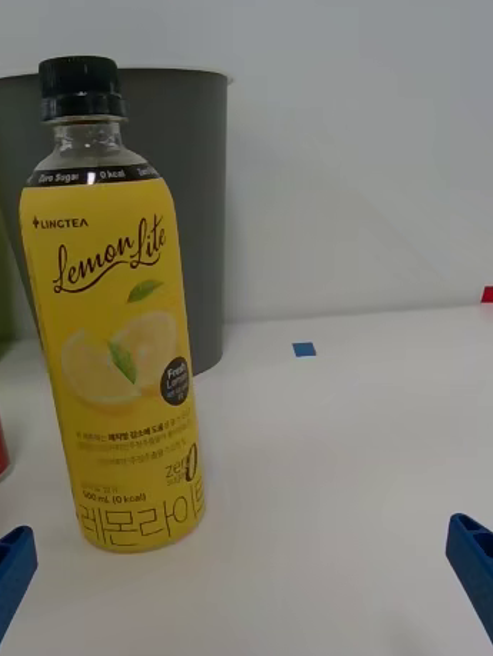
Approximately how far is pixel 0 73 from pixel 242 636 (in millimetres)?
515

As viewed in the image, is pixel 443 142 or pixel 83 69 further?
pixel 443 142

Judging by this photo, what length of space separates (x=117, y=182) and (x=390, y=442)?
0.227 meters

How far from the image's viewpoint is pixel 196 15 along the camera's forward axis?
1.693 feet

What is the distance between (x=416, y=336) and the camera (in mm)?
536

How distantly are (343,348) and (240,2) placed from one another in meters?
0.320

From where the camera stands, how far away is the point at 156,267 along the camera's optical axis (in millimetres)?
224

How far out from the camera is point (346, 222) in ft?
1.946

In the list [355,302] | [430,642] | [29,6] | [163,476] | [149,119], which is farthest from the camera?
[355,302]

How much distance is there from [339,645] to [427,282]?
484 millimetres

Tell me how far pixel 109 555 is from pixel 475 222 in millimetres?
514

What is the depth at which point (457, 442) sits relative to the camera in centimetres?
33.9

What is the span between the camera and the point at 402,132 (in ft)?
1.861

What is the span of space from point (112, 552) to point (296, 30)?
475 mm

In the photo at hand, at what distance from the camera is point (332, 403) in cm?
40.4

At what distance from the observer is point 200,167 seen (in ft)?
1.381

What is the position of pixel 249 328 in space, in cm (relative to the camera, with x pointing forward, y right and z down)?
(59.2, 0.3, 0.1)

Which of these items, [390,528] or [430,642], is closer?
[430,642]

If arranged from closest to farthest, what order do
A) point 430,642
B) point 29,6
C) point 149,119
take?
1. point 430,642
2. point 149,119
3. point 29,6

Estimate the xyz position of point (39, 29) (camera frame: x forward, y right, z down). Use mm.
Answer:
(509, -182, -261)

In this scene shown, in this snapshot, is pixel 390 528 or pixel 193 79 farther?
pixel 193 79

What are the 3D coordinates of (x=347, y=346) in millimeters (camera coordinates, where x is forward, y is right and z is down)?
(520, 94, 18)

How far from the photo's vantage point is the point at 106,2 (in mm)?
506
